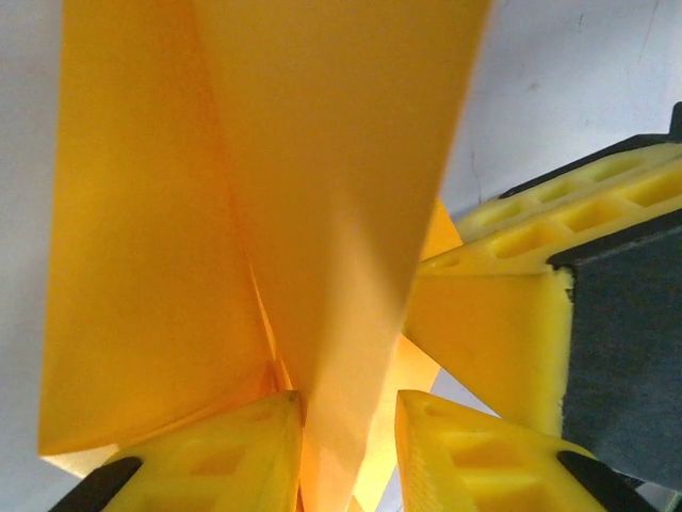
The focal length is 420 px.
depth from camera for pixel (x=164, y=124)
0.080 m

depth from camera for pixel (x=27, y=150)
0.070 m

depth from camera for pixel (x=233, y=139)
0.083 m

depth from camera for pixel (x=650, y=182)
0.076 m

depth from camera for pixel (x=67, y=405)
0.082 m

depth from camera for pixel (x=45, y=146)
0.071 m

